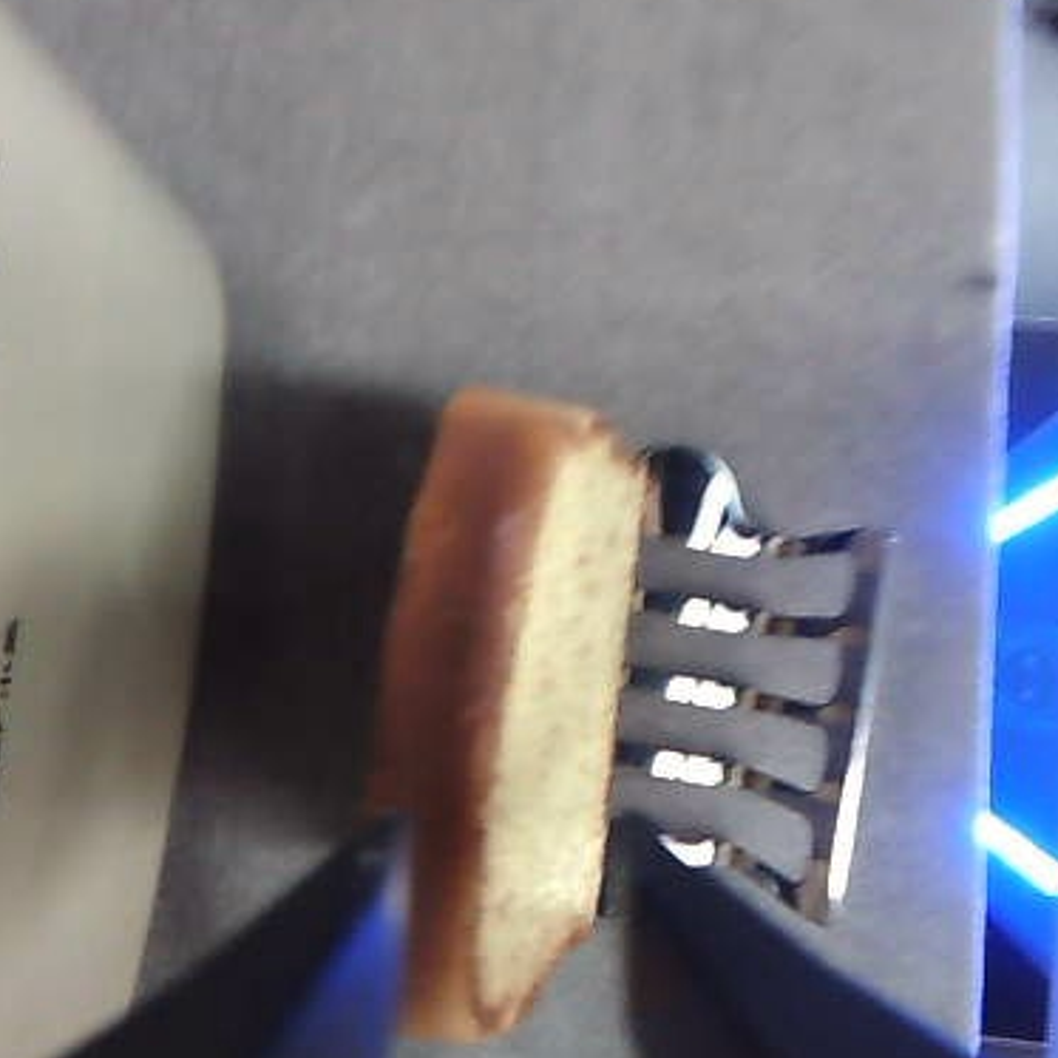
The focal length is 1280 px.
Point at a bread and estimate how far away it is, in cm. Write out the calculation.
Location: (523, 534)
Endpoints: (461, 1040), (534, 400)
Span in the image = √((534 − 461)² + (1040 − 400)²) = 644 px
Actual span ≈ 9.5 cm
Depth = focal length × actual span ÷ span in the image = 1280 × 9.5 ÷ 644 = 18.9 cm
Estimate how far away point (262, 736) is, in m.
0.321
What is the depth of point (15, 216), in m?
0.194
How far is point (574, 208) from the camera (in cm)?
32.3
